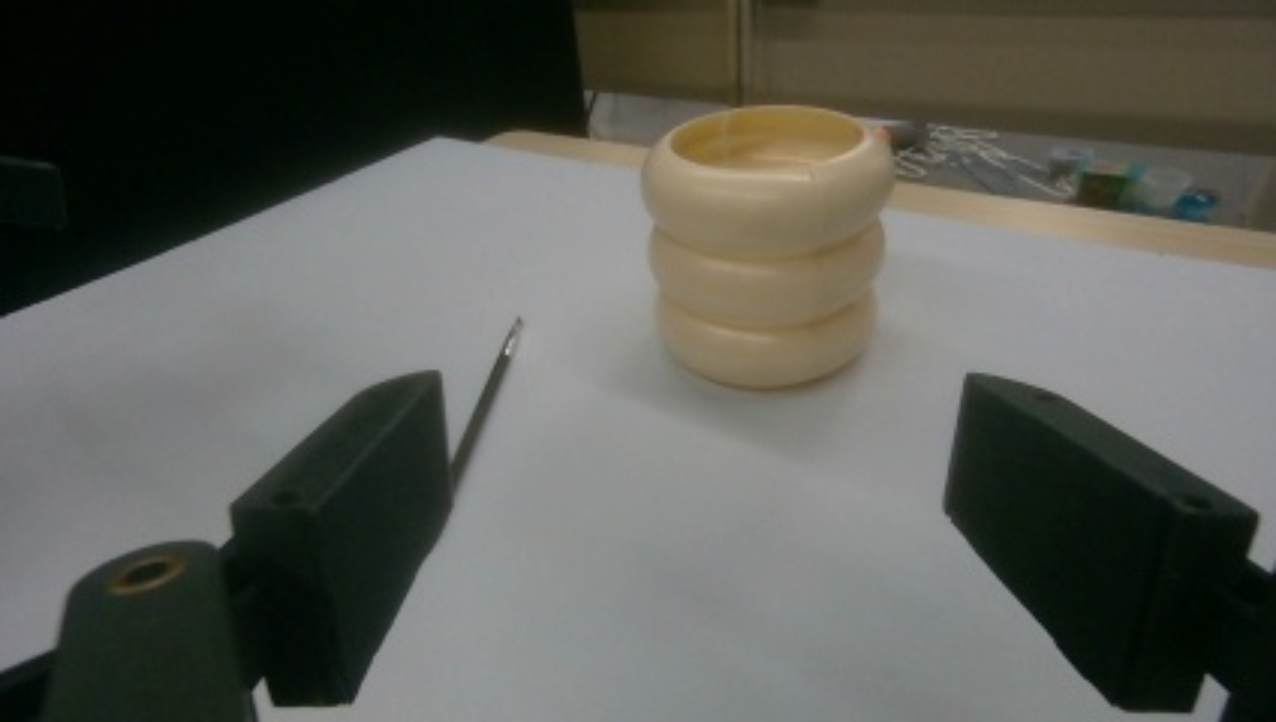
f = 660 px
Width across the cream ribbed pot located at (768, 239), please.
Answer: 10cm
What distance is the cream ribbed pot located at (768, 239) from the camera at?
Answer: 24cm
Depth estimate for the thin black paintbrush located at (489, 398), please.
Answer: 31cm
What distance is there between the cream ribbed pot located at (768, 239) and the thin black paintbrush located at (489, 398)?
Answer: 15cm
